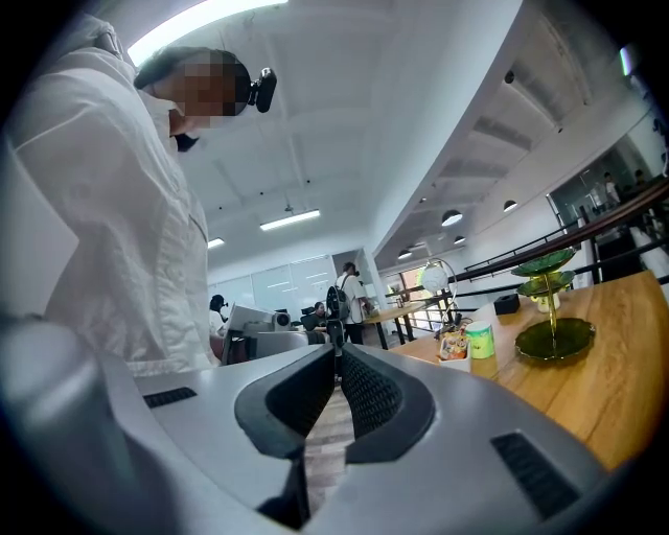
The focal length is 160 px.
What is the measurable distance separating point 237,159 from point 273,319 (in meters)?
3.219

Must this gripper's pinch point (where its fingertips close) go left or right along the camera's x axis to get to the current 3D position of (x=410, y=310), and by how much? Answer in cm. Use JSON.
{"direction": "right", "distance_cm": 95.3}

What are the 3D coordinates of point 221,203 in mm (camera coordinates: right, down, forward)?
(-2560, -1430, 2979)

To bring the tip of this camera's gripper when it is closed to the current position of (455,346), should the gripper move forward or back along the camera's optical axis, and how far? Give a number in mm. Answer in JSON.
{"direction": "forward", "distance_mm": 278}

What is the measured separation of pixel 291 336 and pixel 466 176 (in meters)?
5.219

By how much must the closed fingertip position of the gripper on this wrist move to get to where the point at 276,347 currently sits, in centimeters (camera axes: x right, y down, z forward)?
(-4.4, 1.7, 1.8)

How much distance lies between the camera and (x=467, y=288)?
377.4 cm

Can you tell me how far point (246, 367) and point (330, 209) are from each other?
4353 mm

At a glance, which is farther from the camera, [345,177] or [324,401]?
[345,177]

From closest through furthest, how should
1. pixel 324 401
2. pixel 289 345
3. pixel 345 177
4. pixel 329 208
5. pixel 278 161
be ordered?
pixel 324 401
pixel 289 345
pixel 278 161
pixel 345 177
pixel 329 208

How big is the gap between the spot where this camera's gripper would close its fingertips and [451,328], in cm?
83.0

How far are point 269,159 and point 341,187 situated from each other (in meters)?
1.699

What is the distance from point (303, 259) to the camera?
3940 mm

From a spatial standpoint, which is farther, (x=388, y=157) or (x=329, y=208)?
(x=329, y=208)

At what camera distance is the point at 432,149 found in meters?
1.290

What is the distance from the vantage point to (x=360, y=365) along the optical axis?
3.19 inches

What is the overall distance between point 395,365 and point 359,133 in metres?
3.260

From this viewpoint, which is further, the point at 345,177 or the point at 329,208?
the point at 329,208

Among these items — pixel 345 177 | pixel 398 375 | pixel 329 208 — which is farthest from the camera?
pixel 329 208

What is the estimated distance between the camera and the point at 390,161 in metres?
2.148

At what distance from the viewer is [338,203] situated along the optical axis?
3937mm

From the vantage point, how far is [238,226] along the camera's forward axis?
150.63 inches

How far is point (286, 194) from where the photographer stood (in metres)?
3.344

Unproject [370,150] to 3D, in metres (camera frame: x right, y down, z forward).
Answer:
(0.648, -2.113, 2.481)

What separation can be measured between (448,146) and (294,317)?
409.8 cm

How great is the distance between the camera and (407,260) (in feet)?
17.798

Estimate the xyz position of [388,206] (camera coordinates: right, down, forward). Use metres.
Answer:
(0.958, -1.087, 2.670)
